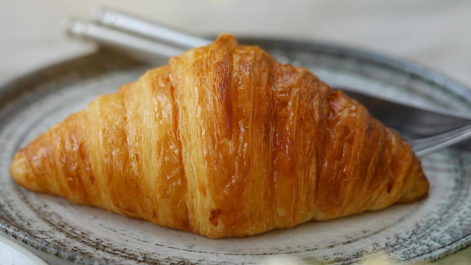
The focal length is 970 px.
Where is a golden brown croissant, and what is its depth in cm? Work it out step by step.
Position in the image: (225, 150)
Edges: (17, 153), (415, 156)
Size in the image = sqrt((415 - 17)^2 + (156 - 153)^2) = 398 px
Actual size ≈ 14.3 cm
Distance = focal length * actual size / size in the image = 970 * 14.3 / 398 = 34.9 cm
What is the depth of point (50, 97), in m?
0.423
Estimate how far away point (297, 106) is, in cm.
34.8
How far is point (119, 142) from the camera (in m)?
0.357
